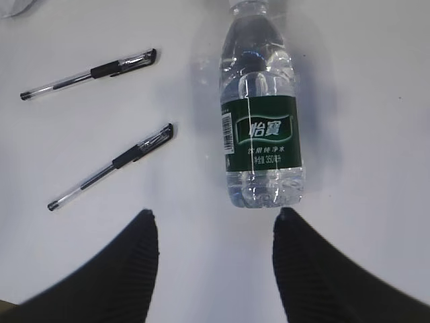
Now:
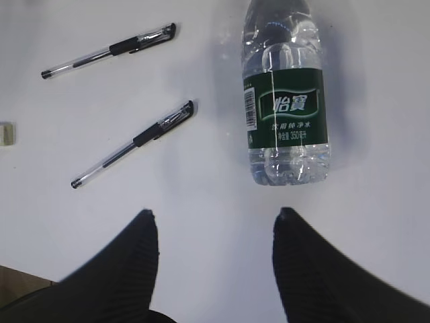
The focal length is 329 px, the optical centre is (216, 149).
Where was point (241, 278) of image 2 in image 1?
[219, 302]
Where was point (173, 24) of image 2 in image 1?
[153, 50]
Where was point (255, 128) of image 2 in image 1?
[232, 151]
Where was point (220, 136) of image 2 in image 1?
[199, 159]
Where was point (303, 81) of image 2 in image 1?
[277, 107]
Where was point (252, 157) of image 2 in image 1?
[229, 179]
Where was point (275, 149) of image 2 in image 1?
[251, 172]
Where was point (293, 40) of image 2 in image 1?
[267, 69]
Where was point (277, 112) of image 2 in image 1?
[253, 137]
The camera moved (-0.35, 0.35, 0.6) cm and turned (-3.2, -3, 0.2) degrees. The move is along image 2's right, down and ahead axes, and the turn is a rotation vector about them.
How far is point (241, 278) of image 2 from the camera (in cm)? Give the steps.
Match in image 1: (219, 302)
Lens distortion: small
Without the rotation = (219, 302) rotated by (3.2, 3, -0.2) degrees = (236, 280)
Shift in x = 236 - 241 = -5 px, too small to triangulate
Depth by eye: about 29.9 cm
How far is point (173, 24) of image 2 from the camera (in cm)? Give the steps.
Match in image 1: (153, 50)
Lens distortion: small
Without the rotation = (153, 50) rotated by (3.2, 3, -0.2) degrees = (169, 31)
Shift in y = 31 - 24 = 7 px, too small to triangulate
Depth by eye: about 30.0 cm
